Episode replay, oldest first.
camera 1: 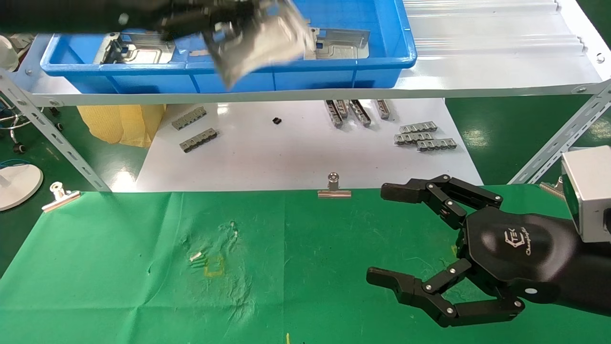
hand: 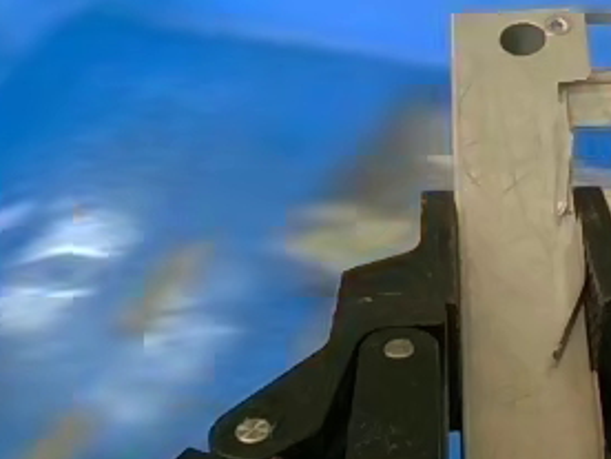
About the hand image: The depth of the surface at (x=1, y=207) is 453 mm.
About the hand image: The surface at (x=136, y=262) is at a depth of 412 mm.
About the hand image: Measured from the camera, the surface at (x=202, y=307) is 388 mm away.
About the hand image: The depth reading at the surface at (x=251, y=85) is 477 mm.
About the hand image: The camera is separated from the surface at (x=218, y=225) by 417 mm.
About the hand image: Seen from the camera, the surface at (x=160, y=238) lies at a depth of 419 mm.
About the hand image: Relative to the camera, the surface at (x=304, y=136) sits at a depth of 444 mm.
